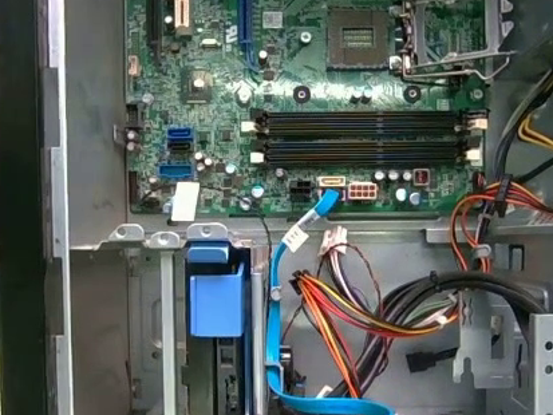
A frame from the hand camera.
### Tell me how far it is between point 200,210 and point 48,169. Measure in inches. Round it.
Estimated: 6 inches.

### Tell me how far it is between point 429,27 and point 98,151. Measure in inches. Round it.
Estimated: 9 inches.

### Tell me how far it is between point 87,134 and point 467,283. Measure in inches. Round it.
Estimated: 9 inches.

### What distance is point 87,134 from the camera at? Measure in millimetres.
310 millimetres or so.

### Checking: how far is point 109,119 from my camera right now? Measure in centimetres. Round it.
35 centimetres from the camera.

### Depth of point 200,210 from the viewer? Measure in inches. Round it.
Maybe 15 inches.

